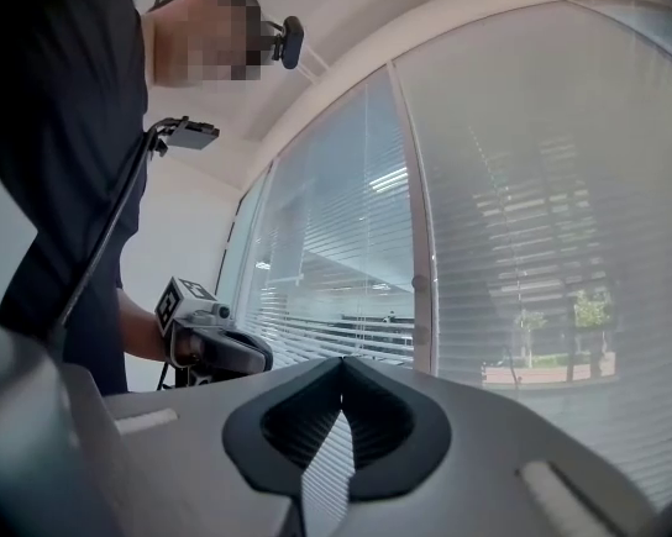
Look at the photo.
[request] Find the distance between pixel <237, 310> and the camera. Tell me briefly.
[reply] Pixel <237, 310> appears at a camera distance of 99.7 centimeters.
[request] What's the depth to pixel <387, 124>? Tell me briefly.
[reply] The estimated depth of pixel <387, 124> from the camera is 54.3 centimeters.
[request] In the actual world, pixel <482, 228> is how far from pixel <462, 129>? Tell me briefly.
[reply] The 3D distance between pixel <482, 228> and pixel <462, 129> comes to 27.9 centimeters.
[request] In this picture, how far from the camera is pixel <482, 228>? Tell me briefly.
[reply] The distance between the lens and pixel <482, 228> is 27.5 centimeters.
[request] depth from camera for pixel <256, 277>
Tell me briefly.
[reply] Looking through the camera, pixel <256, 277> is about 97.7 centimeters away.
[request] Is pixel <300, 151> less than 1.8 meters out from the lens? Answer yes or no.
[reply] Yes
